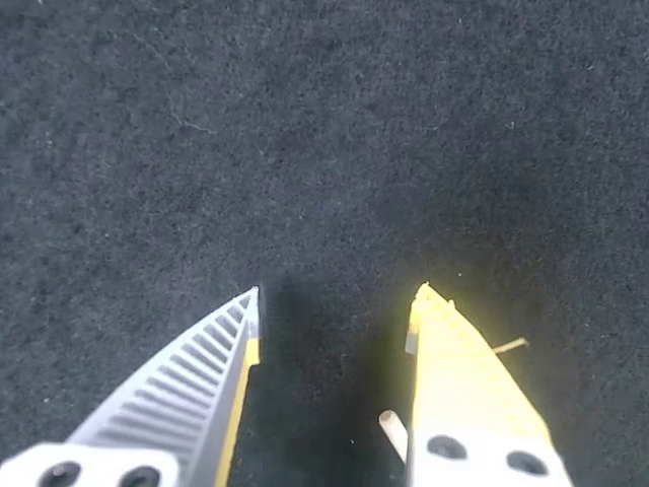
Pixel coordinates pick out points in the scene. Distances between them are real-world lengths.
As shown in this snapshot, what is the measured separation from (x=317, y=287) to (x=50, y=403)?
0.275ft

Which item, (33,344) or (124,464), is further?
(33,344)

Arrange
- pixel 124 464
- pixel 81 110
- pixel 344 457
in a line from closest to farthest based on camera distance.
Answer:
pixel 124 464 < pixel 81 110 < pixel 344 457

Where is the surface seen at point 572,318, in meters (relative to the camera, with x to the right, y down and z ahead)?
(0.088, 0.026, 0.162)

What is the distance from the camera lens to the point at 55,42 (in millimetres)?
124

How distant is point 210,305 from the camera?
13.8 centimetres

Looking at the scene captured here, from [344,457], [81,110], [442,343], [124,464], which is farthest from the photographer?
[344,457]

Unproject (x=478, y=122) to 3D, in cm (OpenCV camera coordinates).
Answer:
(5.0, -4.0, 15.0)

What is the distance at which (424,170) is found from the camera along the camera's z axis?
14.8 centimetres

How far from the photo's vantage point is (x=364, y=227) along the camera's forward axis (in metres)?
0.146

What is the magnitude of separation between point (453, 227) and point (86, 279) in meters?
0.113

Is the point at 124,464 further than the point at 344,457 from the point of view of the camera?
No

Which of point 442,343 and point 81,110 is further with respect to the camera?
point 81,110

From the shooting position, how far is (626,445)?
17.1 centimetres

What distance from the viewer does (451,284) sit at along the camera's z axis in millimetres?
153

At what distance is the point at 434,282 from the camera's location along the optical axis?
152 mm

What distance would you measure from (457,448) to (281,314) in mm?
76

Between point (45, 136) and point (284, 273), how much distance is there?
0.077 meters

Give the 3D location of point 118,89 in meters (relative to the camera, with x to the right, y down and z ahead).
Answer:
(-0.057, -0.043, 0.129)

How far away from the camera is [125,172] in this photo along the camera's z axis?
13.1 centimetres

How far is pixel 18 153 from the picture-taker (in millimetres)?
125

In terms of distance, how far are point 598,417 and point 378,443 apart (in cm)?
8.4
